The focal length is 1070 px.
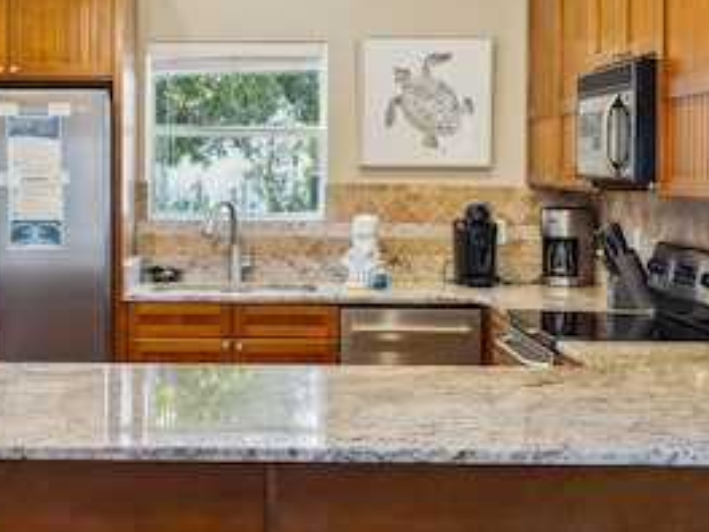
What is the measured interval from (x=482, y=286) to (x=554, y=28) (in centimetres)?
120

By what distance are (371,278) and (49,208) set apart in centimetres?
150

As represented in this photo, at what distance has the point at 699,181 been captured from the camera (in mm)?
3166

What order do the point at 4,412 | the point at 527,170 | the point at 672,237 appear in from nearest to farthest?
the point at 4,412 < the point at 672,237 < the point at 527,170

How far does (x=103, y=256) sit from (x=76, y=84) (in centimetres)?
78

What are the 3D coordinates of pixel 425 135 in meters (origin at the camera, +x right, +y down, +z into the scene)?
(0.34, -0.64, 5.23)

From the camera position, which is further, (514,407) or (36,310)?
(36,310)

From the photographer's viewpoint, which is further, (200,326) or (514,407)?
(200,326)

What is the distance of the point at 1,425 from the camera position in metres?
2.13

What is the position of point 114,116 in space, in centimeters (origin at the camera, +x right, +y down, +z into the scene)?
(-102, -63, 446)

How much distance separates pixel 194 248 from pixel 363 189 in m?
0.87

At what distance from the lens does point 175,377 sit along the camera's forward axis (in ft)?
8.91

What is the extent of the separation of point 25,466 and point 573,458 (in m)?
1.12

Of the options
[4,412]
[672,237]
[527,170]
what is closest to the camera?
[4,412]

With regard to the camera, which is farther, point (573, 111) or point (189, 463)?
point (573, 111)

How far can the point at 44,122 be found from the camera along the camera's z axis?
14.1 feet

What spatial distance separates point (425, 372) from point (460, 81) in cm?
266

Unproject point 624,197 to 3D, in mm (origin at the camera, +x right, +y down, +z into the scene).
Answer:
(1188, -312, 4881)

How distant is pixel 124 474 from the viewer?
2.27 meters

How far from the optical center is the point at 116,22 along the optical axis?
4484 mm

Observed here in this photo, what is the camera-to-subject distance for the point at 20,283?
435cm

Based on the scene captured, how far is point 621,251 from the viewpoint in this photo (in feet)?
13.8

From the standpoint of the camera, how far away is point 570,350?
3.33 metres
